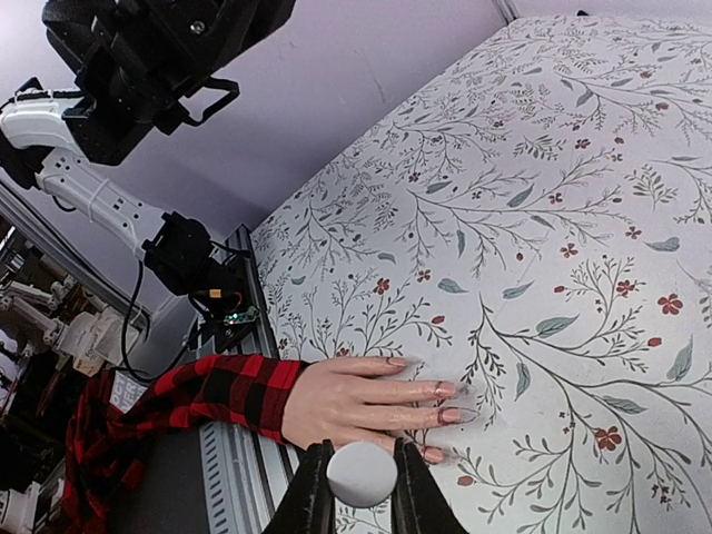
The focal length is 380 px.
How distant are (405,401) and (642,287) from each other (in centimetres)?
18.4

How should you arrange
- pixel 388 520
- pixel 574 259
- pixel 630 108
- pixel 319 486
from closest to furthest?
pixel 319 486
pixel 388 520
pixel 574 259
pixel 630 108

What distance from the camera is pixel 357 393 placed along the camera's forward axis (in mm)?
269

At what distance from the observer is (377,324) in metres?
0.340

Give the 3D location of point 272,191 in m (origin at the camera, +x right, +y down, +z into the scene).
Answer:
(-0.164, -0.139, 0.706)

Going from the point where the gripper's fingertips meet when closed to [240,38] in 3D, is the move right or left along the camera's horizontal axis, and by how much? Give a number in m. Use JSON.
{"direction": "left", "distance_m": 0.053}

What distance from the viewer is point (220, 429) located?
36.8cm

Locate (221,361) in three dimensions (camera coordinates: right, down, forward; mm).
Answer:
(-133, 95, 349)

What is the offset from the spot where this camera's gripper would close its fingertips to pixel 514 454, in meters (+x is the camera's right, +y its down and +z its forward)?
(0.094, 0.064, 0.105)

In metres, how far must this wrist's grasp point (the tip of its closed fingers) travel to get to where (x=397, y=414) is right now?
0.157

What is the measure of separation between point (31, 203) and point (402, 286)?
0.702m

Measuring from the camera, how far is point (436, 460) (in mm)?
218

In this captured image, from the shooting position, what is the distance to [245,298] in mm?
507

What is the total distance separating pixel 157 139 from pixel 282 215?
0.270m

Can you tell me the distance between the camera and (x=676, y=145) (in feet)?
0.801

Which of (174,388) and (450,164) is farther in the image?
(450,164)

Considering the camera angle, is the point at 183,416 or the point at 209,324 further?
the point at 209,324

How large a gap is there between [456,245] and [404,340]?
103mm

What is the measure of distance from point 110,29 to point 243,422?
31.1 centimetres

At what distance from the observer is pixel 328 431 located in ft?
0.858

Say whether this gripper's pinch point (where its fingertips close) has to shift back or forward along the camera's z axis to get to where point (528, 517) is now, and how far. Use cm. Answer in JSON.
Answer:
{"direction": "forward", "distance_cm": 7.4}

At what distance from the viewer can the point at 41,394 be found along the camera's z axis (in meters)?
2.179

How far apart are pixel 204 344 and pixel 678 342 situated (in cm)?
55.1

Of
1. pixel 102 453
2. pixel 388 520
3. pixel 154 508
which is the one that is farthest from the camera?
pixel 102 453

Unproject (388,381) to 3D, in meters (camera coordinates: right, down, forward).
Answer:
(0.023, 0.084, 0.266)

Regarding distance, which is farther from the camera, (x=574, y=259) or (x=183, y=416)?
(x=183, y=416)

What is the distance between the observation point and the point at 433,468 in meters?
0.224
